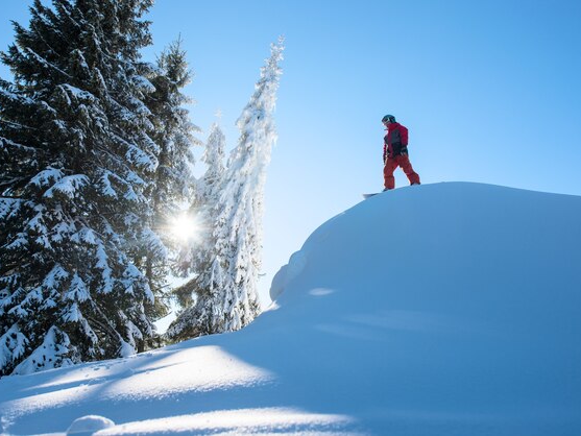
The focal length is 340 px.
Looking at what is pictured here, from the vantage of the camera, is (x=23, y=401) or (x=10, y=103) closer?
(x=23, y=401)

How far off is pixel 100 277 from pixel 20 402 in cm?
575

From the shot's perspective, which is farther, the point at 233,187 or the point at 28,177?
the point at 233,187

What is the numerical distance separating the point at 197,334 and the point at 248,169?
640 cm

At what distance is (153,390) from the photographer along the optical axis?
2.13 metres

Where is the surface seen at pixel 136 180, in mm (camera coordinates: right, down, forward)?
(-3901, -934, 8439)

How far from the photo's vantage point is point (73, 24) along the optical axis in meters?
8.33

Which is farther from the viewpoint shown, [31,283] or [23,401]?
[31,283]

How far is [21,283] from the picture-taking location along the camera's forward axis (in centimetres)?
664

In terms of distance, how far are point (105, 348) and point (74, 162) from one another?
4.46 m

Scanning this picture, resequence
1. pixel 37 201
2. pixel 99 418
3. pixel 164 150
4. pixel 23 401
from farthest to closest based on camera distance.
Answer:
pixel 164 150
pixel 37 201
pixel 23 401
pixel 99 418

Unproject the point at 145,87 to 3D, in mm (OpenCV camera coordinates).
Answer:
(-4180, -3764, 9634)

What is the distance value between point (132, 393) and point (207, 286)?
10.2m

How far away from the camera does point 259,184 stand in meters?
13.4

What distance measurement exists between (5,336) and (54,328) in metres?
0.76

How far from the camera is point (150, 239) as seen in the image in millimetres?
8304

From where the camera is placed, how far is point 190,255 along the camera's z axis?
12958 mm

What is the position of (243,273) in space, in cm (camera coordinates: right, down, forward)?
(-180, 212, 1287)

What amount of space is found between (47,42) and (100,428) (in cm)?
1003

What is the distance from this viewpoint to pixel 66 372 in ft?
9.77

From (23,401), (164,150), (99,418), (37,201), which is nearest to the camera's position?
(99,418)

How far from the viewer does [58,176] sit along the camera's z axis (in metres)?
7.00

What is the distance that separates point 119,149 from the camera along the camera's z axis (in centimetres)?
907
